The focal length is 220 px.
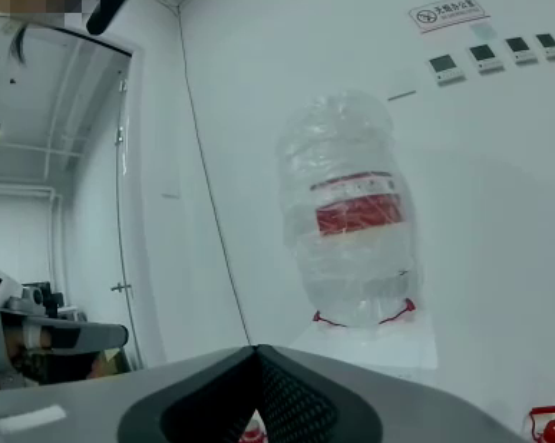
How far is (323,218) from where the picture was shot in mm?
395

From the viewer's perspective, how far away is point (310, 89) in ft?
2.299

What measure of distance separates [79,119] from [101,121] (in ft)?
1.753

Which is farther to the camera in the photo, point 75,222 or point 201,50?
point 75,222

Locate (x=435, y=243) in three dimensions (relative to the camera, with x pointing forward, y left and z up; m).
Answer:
(0.498, -0.407, -0.048)

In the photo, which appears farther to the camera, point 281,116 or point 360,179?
point 281,116

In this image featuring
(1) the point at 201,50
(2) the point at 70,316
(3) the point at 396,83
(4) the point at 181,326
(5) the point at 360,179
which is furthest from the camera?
(2) the point at 70,316

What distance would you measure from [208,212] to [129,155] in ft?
1.551

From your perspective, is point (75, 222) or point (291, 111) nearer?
point (291, 111)

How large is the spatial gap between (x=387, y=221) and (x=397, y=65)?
53.8 centimetres

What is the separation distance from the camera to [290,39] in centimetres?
75.4

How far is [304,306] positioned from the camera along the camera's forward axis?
66.4 centimetres

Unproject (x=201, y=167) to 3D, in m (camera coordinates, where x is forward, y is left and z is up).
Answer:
(0.964, 0.349, 0.257)

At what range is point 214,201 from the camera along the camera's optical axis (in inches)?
35.53

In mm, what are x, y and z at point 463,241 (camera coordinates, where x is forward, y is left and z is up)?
(460, -471, -41)

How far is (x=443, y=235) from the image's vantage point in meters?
0.488

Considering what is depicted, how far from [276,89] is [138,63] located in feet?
3.022

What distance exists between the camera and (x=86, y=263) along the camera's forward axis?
2.240 meters

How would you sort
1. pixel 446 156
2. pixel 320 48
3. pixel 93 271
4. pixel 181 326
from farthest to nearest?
1. pixel 93 271
2. pixel 181 326
3. pixel 320 48
4. pixel 446 156

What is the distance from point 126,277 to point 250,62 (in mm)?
1069

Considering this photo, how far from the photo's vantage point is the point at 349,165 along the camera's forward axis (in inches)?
15.14

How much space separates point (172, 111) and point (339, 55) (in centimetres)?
92.3

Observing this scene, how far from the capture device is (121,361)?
1544 millimetres
